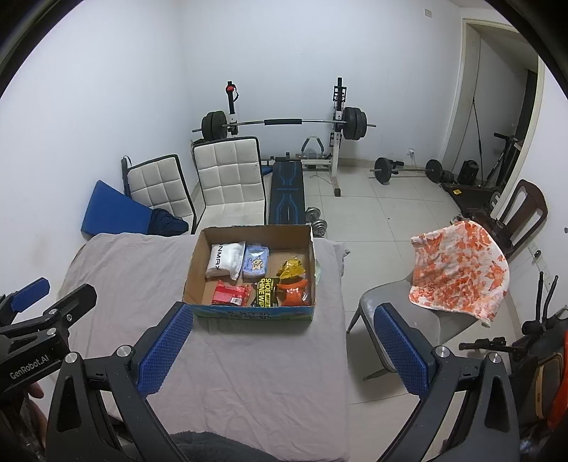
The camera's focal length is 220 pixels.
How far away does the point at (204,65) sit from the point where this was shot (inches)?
approx. 59.5 in
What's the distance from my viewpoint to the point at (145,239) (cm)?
approx. 77.7 cm
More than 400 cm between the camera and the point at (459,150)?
no
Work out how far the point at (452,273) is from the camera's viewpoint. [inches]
approx. 27.6 in
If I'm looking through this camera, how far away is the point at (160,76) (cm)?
approx. 115.8 cm
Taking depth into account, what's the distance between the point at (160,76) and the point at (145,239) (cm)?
approx. 140.9 cm
